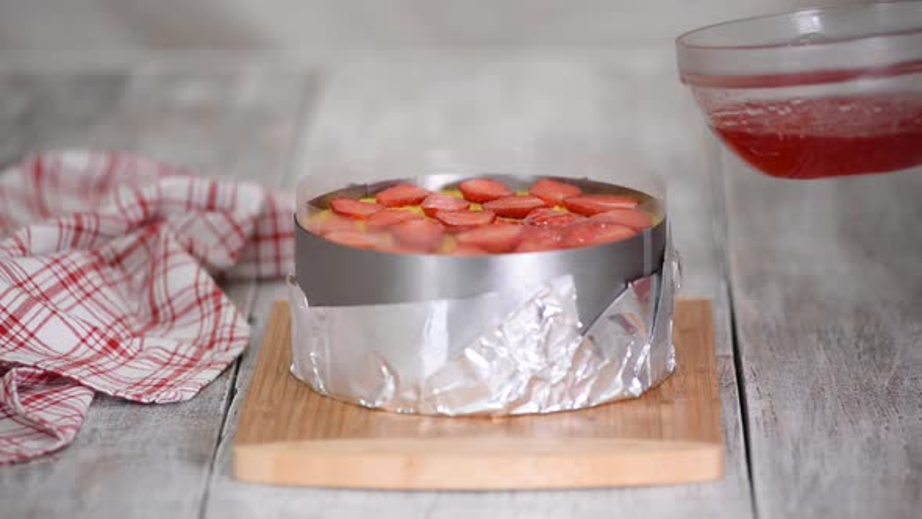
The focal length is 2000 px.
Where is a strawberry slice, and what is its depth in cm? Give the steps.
Location: (596, 233)
Endpoints: (563, 238), (636, 232)
Apparent size = √((636 - 563)² + (238 - 232)²) = 73 px
Actual size ≈ 3.5 cm
Depth = focal length · actual size / apparent size = 2000 · 3.5 / 73 = 95.9 cm
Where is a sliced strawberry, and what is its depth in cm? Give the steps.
Location: (599, 204)
Endpoints: (564, 205), (638, 202)
Apparent size = √((638 - 564)² + (205 - 202)²) = 74 px
Actual size ≈ 3.6 cm
Depth = focal length · actual size / apparent size = 2000 · 3.6 / 74 = 97.3 cm
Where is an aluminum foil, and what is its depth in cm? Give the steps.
Location: (489, 347)
Endpoints: (293, 360), (671, 338)
Apparent size = √((671 - 293)² + (360 - 338)²) = 379 px
Actual size ≈ 17.5 cm
Depth = focal length · actual size / apparent size = 2000 · 17.5 / 379 = 92.3 cm
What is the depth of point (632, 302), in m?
0.936
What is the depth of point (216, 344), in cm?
105.9
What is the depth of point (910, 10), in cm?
99.3
